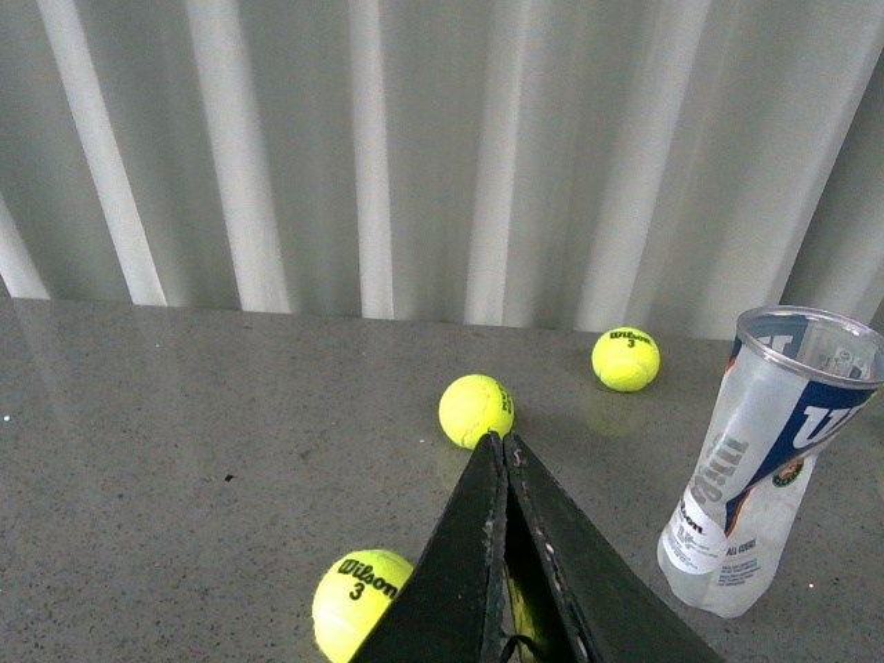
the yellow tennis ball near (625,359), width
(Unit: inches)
2.7 inches
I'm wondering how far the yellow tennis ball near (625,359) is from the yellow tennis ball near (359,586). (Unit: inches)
14.6 inches
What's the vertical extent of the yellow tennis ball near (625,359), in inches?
2.5 inches
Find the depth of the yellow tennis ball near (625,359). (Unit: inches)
22.5 inches
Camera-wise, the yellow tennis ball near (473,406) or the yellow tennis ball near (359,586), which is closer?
The yellow tennis ball near (359,586)
